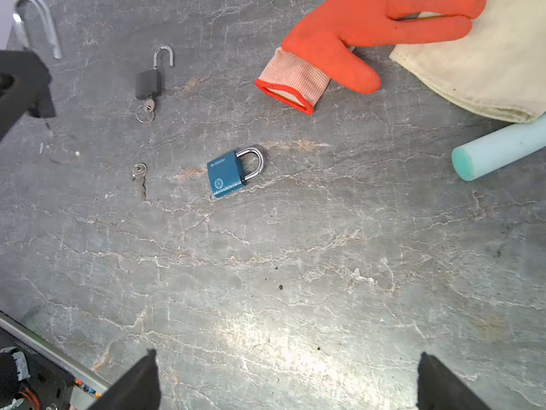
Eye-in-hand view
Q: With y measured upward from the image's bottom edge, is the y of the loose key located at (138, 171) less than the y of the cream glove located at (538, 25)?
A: yes
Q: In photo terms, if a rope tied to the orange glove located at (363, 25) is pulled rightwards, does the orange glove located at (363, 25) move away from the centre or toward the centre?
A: away from the centre
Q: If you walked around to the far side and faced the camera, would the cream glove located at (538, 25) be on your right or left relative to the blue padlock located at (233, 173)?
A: left
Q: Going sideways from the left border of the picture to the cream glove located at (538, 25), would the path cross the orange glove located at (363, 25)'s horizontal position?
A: yes
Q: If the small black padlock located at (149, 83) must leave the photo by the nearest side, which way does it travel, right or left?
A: left
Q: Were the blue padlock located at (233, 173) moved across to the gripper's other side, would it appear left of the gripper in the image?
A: no
